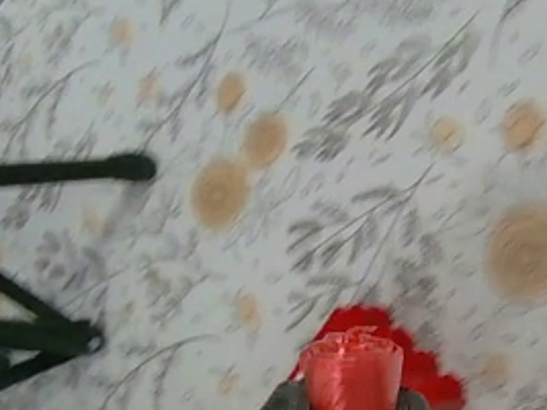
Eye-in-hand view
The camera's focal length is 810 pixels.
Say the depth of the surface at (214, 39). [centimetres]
46.9 cm.
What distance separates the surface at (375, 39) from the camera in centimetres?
39.8 cm.
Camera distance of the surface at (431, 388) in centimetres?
32.7 cm.
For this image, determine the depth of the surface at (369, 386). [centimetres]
12.4 cm.
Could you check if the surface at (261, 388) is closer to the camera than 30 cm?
No.
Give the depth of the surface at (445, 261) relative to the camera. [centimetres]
35.4 cm.
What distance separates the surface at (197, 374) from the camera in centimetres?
43.9 cm.
